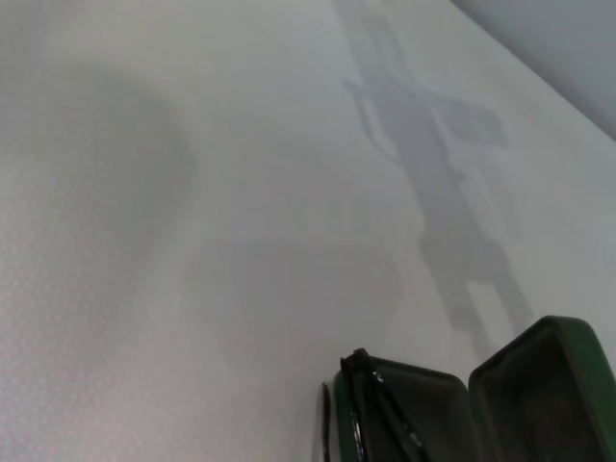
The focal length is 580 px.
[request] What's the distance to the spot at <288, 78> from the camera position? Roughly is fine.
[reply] 0.34 meters
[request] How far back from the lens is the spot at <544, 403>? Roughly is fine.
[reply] 0.23 meters
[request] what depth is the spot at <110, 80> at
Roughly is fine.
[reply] 0.26 meters
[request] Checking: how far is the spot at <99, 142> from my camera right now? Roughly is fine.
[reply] 0.24 meters
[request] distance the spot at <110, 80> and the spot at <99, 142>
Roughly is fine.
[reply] 0.04 meters
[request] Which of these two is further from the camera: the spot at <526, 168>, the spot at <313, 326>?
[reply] The spot at <526, 168>
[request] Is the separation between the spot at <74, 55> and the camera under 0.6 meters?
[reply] Yes
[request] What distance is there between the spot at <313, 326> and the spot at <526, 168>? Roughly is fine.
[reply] 0.29 meters
